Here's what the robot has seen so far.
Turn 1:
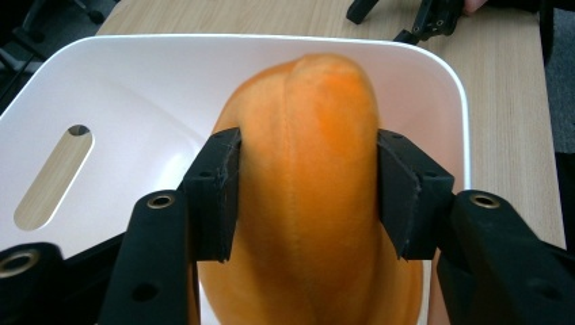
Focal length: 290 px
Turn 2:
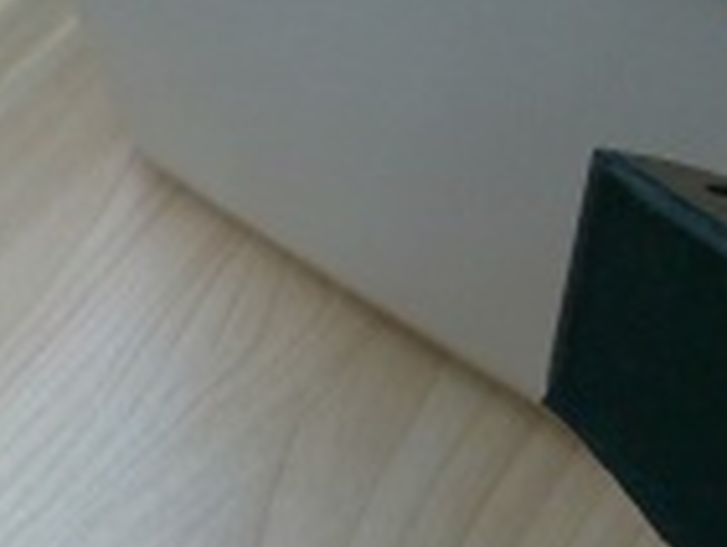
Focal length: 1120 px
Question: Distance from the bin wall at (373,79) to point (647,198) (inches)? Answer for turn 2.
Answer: 4.3

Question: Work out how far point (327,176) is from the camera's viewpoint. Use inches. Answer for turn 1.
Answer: 3.6

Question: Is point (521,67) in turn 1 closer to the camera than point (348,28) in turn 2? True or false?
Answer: false

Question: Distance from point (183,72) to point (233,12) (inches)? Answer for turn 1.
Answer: 10.5

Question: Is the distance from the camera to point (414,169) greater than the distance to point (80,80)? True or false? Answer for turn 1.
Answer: false

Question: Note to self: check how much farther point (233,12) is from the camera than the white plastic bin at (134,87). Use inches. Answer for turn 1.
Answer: 7.6

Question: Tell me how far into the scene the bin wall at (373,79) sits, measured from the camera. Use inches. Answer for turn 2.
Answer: 7.9

